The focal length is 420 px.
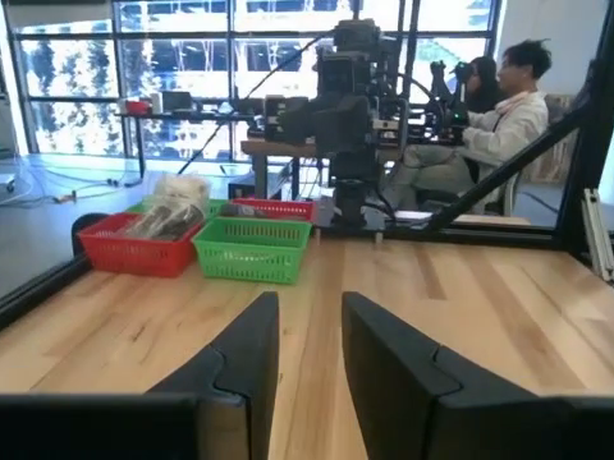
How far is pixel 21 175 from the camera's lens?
14.101 feet

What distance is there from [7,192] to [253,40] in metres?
2.911

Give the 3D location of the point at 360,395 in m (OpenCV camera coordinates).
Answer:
(0.011, 0.035, 0.089)

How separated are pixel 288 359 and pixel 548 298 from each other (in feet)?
1.187

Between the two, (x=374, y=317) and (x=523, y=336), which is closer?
(x=374, y=317)

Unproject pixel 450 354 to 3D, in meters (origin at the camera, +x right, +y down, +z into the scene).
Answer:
(0.025, 0.022, 0.073)

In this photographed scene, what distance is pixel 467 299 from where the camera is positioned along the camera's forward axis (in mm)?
538

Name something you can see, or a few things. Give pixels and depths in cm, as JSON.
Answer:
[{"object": "table", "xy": [160, 339], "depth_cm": 42.3}, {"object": "person", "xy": [500, 118], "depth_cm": 212.3}]

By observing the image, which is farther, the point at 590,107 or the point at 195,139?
the point at 195,139

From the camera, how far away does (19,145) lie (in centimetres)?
460.1

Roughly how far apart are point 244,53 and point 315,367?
4.424m

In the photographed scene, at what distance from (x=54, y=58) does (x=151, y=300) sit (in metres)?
5.235

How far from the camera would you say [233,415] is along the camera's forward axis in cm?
4.4

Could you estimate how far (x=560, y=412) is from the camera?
0.124 ft

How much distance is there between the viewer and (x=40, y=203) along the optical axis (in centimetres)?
381.4

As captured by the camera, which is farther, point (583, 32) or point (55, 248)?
point (583, 32)

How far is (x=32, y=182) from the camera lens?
4.215 metres

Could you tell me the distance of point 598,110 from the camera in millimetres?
641
